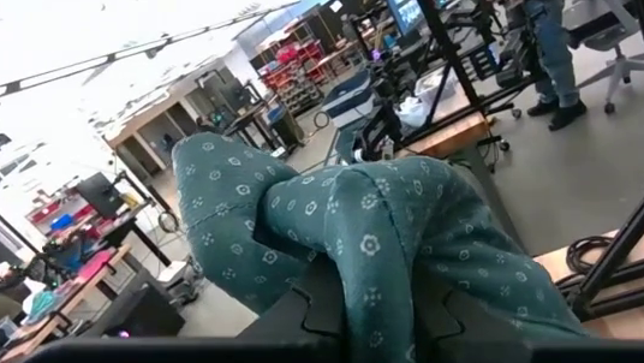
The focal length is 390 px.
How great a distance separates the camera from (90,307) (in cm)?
264.0

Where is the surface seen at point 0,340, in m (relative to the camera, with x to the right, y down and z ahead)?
(-1.984, 0.984, 2.409)

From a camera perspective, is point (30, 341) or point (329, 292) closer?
point (329, 292)

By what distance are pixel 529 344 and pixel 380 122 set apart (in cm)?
154.4

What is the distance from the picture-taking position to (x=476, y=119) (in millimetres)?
1423

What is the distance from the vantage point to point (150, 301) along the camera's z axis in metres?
2.769

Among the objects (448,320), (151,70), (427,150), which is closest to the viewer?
(448,320)

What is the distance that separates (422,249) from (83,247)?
3.533 m

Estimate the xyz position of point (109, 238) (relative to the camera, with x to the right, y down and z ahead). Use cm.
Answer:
(-164.5, 44.5, 303.8)

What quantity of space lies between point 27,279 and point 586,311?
346.8 cm

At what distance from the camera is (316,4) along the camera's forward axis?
4606mm

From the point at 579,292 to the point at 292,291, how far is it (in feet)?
2.332

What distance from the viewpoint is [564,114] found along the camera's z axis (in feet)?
8.879

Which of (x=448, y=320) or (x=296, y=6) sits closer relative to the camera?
(x=448, y=320)

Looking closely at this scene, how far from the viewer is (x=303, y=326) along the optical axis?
0.060m

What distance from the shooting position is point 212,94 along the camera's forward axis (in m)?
4.748

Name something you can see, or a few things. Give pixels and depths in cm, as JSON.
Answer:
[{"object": "teal-green cloth", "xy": [365, 273], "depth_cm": 6.9}]

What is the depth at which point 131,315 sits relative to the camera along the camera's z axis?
8.550 ft
